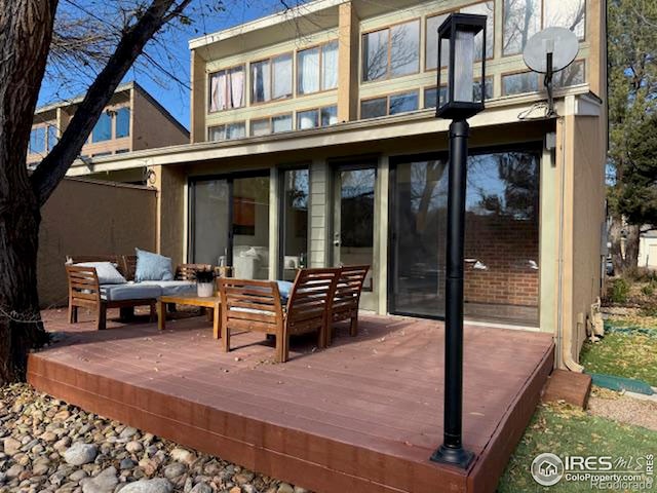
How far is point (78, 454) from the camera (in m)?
2.643
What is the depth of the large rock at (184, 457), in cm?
261.1
